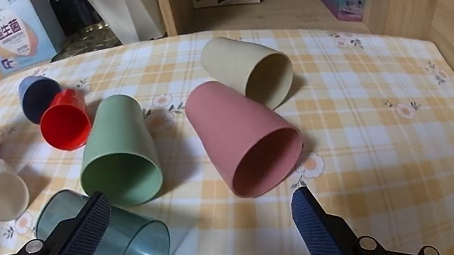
<question>If this photo were rotated 180 degrees, which would then sit nearer the bottom edge, the white cup at <4, 195> or the pink cup at <262, 151>?</question>
<answer>the pink cup</answer>
<question>From the camera's perspective, is 'to the left of the white cup at <4, 195>' a wrong description of where the pink cup at <262, 151> is?</question>
<answer>yes</answer>
<question>Seen from the camera, does reaching the white cup at <4, 195> from its right put the hand between the pink cup at <262, 151> and the white cup at <4, 195>?</question>
<answer>yes</answer>
<question>Which way should the red cup at <66, 124> be pushed to move it toward the nearest side edge of the photo, right or left?</question>
<answer>left</answer>
<question>If you sort the green cup at <120, 166> and the beige cup at <251, 58> by x ascending, which is at index 0, the beige cup at <251, 58> or the green cup at <120, 166>?</question>
<answer>the green cup</answer>
